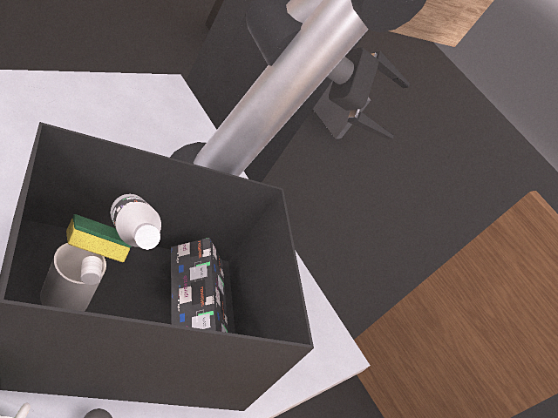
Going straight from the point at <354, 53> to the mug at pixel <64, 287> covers 0.633 m.
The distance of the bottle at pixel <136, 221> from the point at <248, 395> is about 0.338 m.
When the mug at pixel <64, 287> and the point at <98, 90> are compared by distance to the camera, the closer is the mug at pixel <64, 287>.
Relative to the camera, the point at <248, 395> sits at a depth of 0.854 m.
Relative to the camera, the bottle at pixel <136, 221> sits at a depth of 0.705 m.
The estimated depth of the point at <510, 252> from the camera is 1.648 m.
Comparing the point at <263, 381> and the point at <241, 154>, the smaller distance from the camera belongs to the point at <263, 381>.
